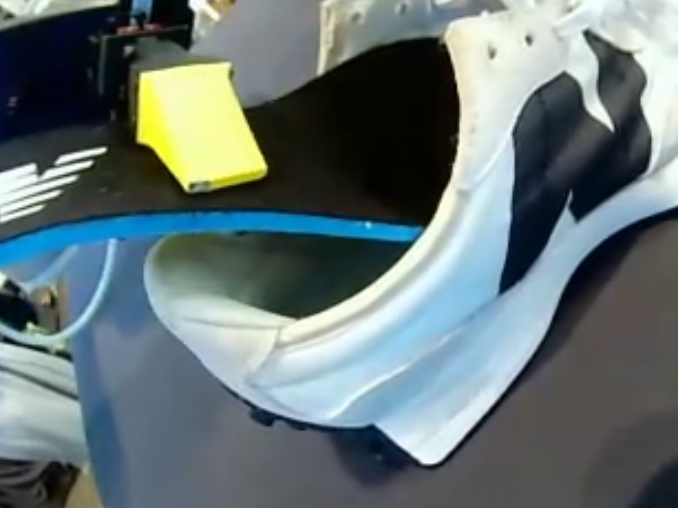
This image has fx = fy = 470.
Question: I need to know: is pixel <409, 392> nearer the camera than pixel <506, 246> is?
Answer: no

Question: I need to know: is pixel <500, 434> nearer the camera than the shoe @ <542, 124> is?
Answer: no

Question: I need to know: is pixel <195, 224> nearer the camera than pixel <367, 71> is?
Answer: yes

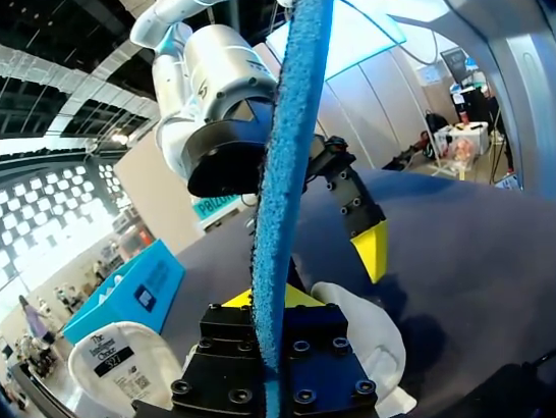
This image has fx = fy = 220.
Question: I need to know: is pixel <191, 80> nearer the camera than pixel <104, 249> is?
Answer: yes

Question: I need to know: is pixel <390, 192> nearer the camera than pixel <342, 248> is?
Answer: no

Question: I need to know: is pixel <178, 298> nearer the camera than pixel <320, 192> is?
Answer: yes

